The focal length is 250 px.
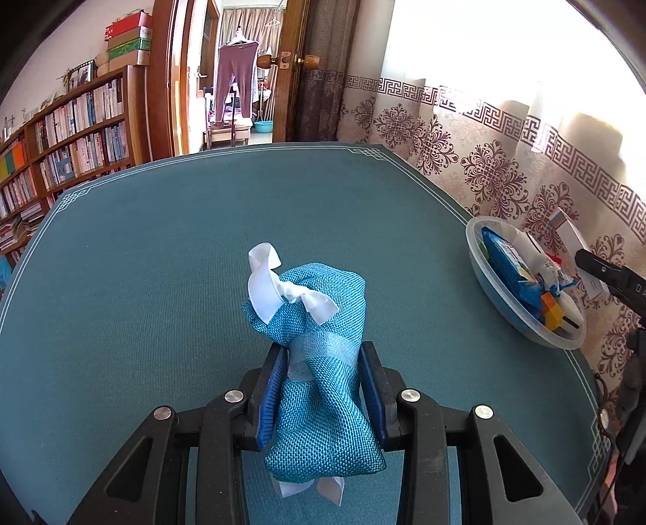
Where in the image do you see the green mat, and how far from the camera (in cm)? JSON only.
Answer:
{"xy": [162, 283], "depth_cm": 18.9}

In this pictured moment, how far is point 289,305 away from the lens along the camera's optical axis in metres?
0.105

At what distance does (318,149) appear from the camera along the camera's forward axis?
1.475 feet

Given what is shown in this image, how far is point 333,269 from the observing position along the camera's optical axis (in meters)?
0.125

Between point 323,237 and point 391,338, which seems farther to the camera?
point 323,237

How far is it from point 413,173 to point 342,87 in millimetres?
574

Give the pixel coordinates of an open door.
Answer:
(299, 69)

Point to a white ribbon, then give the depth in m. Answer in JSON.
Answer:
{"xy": [279, 291], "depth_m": 0.103}

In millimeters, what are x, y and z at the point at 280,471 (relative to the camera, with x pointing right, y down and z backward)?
(-14, 60, -63)

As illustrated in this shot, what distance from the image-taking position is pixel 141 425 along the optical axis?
0.055m

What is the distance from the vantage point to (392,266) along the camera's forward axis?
24.3 cm

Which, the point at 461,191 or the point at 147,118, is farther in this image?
the point at 147,118

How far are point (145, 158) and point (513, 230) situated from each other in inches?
60.65

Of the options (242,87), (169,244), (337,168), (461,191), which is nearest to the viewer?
(169,244)

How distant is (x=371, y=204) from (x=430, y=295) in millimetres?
158

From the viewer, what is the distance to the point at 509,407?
0.149 meters

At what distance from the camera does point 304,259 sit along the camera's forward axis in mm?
232

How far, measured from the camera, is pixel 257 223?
0.261 m

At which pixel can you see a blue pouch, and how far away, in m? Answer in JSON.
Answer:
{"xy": [323, 364], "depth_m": 0.092}

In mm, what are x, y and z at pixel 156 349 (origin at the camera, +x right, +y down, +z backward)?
(-125, 48, -149)

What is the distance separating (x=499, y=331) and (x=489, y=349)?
0.031m

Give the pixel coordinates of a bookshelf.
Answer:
[73, 133]
